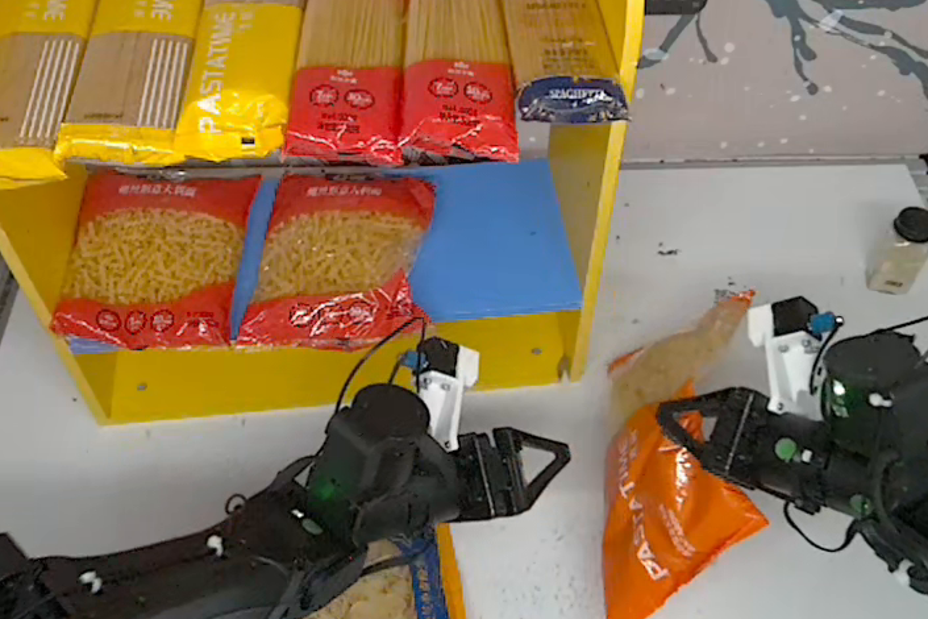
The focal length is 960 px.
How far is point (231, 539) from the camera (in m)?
0.602
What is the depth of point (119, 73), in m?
0.712
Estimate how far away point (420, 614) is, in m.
0.835
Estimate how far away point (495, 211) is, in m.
1.006
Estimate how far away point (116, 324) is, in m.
0.875
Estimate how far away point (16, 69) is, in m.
0.712
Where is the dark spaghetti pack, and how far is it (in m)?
(567, 70), 0.698 m
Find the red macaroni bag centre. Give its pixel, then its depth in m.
(154, 260), 0.911 m
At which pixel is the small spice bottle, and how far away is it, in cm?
(895, 268), 105.8 cm
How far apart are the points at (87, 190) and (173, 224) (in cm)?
12.5
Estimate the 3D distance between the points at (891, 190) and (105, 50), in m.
0.962
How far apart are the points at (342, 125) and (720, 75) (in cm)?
67.7
